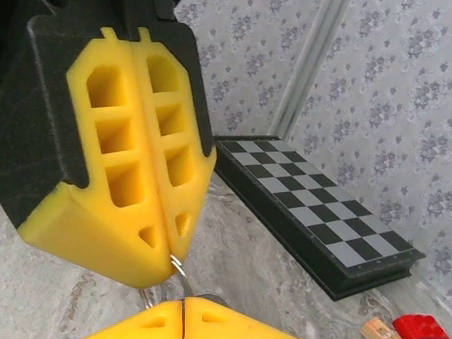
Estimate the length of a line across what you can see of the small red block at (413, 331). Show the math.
Real size ≈ 5.6 cm
Opposite edges: (397, 331), (443, 331)
Size in the image = 443 - 397 = 46 px
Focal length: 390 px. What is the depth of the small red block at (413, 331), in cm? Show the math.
Distance from the camera = focal length × real size / size in the image = 390 × 5.6 / 46 = 47.5 cm
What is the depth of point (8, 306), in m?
0.376
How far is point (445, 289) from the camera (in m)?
0.588
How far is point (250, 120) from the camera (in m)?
0.882
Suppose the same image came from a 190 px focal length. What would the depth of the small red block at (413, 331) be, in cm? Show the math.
Distance from the camera = focal length × real size / size in the image = 190 × 5.6 / 46 = 23.1 cm
